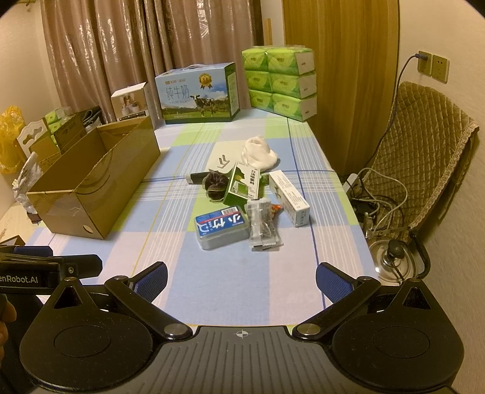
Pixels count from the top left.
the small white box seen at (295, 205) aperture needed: 4.0 cm
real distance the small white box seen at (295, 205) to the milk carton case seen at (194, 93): 58.3 cm
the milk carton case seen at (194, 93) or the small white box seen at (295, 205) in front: the small white box
